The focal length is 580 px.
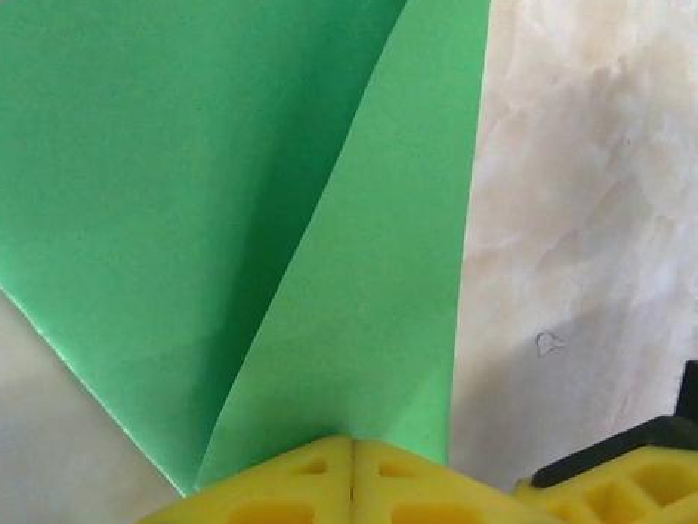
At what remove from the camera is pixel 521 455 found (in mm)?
161

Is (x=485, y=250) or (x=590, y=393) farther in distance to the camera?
(x=590, y=393)

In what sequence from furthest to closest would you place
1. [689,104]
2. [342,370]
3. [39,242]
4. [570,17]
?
1. [689,104]
2. [570,17]
3. [342,370]
4. [39,242]

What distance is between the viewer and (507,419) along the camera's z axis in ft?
0.49

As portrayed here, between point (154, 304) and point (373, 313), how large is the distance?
0.118ft

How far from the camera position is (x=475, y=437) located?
5.58 inches

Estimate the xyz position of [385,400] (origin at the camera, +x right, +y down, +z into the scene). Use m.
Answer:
(0.006, 0.024, 0.101)

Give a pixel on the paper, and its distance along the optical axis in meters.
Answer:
[256,193], 0.077 meters

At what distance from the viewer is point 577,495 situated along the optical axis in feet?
0.38

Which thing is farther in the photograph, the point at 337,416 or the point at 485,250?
the point at 485,250

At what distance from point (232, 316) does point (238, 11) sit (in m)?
0.04

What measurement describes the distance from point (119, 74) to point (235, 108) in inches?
0.57

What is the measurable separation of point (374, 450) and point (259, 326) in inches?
0.99

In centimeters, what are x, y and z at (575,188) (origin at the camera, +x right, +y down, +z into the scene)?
(5.7, -1.8, 14.5)

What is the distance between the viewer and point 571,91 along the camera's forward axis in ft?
0.43

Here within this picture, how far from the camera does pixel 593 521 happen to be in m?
0.11

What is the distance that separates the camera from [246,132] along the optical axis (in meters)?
0.07

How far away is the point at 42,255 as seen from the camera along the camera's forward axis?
6.3 cm
